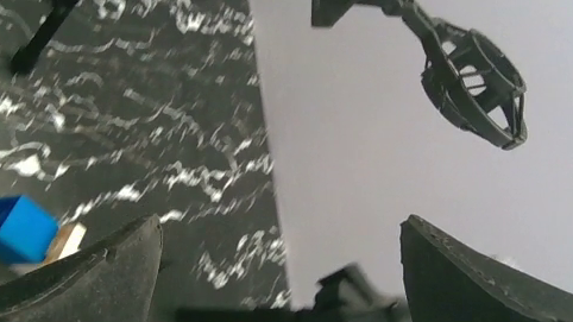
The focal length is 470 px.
To reach the small blue box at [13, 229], the hand has to go left.
Counting only the direction the gripper points, the small blue box is ahead of the jaw tips by 8.1 cm.
